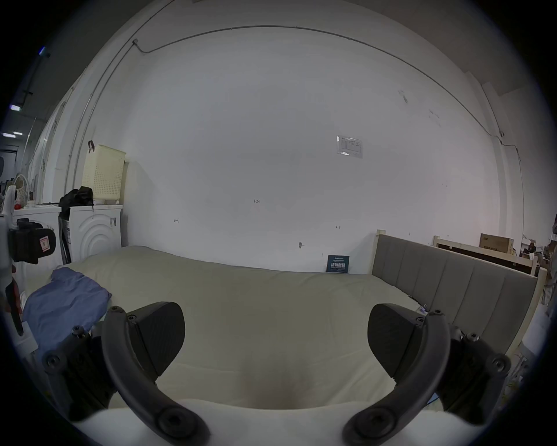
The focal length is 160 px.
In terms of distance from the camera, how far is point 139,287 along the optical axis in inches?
21.29

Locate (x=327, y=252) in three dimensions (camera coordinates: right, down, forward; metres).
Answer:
(0.361, 0.215, 1.176)

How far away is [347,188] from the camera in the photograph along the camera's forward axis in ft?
3.776

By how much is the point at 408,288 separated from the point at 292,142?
120.1 cm

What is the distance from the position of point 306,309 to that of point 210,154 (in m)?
1.184

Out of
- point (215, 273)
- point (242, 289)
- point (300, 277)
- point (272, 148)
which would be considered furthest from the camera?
point (272, 148)

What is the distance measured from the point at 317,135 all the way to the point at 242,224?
2.862 ft

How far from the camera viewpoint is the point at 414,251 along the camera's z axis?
0.685 m

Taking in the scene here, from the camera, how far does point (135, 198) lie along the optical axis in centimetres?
112.2

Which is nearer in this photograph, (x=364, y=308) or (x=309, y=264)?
(x=364, y=308)

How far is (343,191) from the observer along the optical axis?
1152 millimetres

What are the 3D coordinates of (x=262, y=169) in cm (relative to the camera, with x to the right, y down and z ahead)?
(-11.4, -38.3, 112.8)

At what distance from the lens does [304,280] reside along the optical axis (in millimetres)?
959

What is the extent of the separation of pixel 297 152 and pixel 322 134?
0.259 meters

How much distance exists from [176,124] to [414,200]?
2231mm

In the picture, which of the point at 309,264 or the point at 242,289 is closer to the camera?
the point at 242,289

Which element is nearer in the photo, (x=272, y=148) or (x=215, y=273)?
(x=215, y=273)

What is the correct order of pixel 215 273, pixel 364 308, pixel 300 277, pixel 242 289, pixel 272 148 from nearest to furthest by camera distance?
pixel 364 308 < pixel 242 289 < pixel 215 273 < pixel 300 277 < pixel 272 148

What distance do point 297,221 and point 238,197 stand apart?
45.1 cm

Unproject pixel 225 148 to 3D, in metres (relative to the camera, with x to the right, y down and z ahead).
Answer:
(-0.398, -0.555, 1.109)

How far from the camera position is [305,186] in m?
1.144

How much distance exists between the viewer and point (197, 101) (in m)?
1.065

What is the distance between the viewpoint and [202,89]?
41.46 inches
